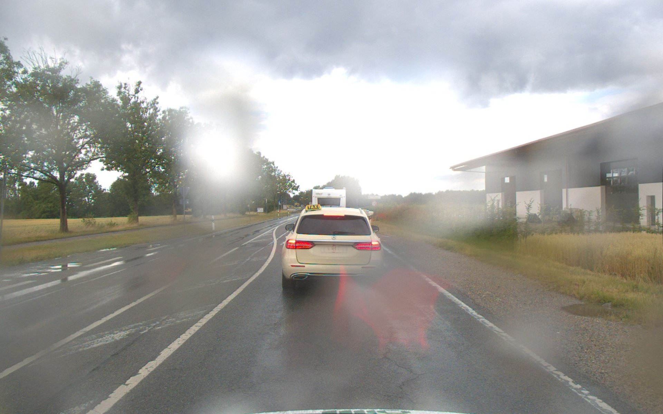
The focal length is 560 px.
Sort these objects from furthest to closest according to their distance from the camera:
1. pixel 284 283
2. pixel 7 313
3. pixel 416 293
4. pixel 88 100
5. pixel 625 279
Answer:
pixel 88 100
pixel 625 279
pixel 284 283
pixel 416 293
pixel 7 313

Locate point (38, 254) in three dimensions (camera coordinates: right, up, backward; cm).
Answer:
(-1174, -189, -2196)

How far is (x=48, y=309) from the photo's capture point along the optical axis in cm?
829

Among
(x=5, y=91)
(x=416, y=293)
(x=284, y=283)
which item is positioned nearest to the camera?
(x=416, y=293)

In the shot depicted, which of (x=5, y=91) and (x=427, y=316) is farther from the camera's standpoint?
(x=5, y=91)

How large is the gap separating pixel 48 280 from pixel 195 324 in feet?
10.9

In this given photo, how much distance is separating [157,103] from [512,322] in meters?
46.7

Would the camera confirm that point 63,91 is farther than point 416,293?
Yes

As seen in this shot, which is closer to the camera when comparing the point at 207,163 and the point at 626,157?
the point at 626,157

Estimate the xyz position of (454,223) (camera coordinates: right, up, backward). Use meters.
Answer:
(7.15, -1.16, -33.80)

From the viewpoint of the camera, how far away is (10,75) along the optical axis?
22672mm

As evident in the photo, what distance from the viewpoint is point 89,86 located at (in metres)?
38.7

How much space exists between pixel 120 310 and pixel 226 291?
208cm

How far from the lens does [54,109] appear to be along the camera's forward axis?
35469 mm

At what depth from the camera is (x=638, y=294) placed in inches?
410

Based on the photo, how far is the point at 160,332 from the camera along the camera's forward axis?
667cm

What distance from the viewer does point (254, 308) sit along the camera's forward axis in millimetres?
8356

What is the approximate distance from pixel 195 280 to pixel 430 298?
16.3ft

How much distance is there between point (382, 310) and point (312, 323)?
117cm

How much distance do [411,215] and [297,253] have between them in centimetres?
4328

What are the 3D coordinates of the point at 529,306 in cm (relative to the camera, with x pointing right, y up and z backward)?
(324, -165, -937)

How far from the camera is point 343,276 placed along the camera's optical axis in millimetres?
9038

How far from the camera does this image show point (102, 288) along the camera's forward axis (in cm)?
1045
